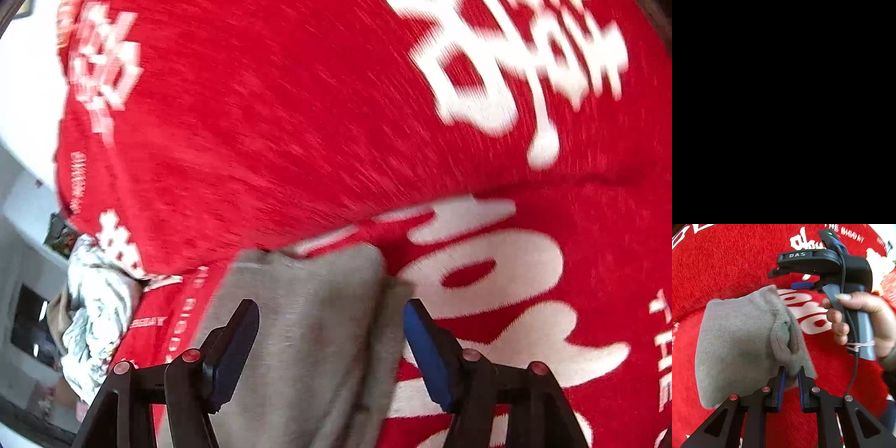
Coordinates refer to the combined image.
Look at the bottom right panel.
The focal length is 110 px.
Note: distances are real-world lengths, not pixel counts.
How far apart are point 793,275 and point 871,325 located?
28.1 centimetres

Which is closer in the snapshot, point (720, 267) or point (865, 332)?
point (865, 332)

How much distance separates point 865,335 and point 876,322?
0.91 inches

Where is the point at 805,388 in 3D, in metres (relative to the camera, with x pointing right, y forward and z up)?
(0.018, 0.080, -0.044)

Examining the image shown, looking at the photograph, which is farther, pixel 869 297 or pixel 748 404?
pixel 869 297

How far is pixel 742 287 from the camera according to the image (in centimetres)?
27.1

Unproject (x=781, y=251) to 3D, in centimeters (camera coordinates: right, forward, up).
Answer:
(-1.3, 23.8, 24.7)

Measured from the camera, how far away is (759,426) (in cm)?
4.2

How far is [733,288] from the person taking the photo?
261mm

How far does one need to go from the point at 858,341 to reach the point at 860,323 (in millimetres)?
24

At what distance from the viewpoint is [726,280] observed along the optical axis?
234 mm

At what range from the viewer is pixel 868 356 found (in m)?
0.107

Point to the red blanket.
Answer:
(705, 268)

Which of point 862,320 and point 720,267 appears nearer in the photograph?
point 862,320

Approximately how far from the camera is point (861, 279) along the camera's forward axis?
0.296ft

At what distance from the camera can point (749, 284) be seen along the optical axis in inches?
10.76

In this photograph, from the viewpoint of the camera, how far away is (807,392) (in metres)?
0.075

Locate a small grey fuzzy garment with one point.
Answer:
[736,337]
